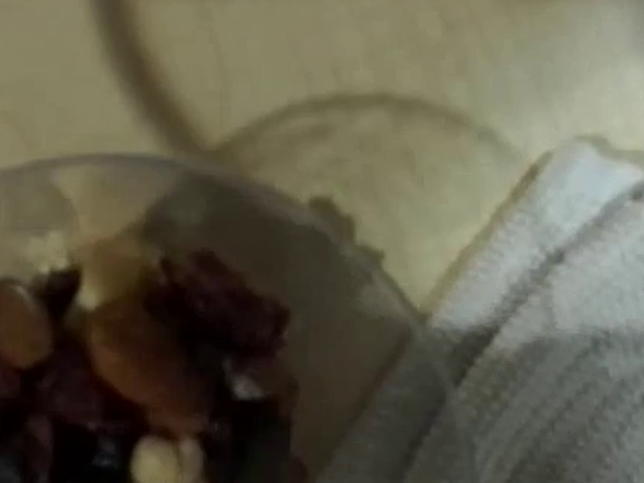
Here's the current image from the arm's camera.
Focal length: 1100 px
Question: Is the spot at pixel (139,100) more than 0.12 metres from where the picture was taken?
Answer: Yes

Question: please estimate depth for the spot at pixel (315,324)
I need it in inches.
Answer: Roughly 8.1 inches.

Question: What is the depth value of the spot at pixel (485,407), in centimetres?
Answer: 20.5 centimetres.

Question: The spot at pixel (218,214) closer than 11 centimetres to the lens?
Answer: No

